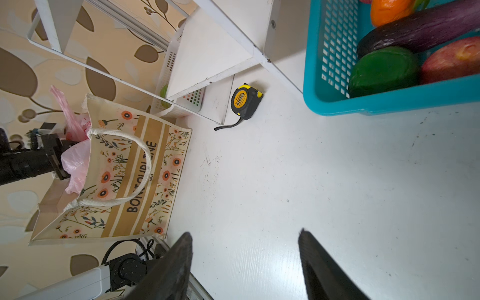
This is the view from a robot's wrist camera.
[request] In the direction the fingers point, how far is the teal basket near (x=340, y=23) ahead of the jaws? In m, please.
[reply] Approx. 0.216 meters.
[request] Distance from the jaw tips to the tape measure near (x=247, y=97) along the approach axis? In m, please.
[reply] I'd say 0.325 meters.
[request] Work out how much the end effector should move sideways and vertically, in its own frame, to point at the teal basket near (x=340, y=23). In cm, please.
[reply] Move 13.4 centimeters right and 12.5 centimeters up.
